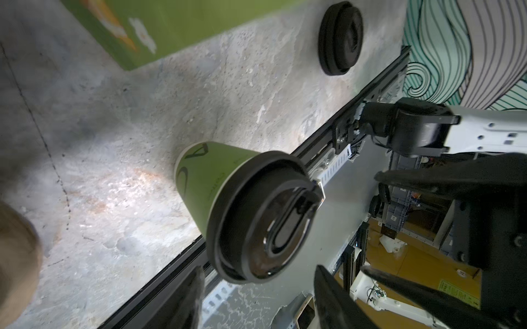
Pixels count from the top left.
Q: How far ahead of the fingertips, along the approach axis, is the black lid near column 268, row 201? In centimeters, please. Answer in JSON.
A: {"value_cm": 2.0}
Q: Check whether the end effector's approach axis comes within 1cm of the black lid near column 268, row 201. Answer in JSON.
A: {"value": false}
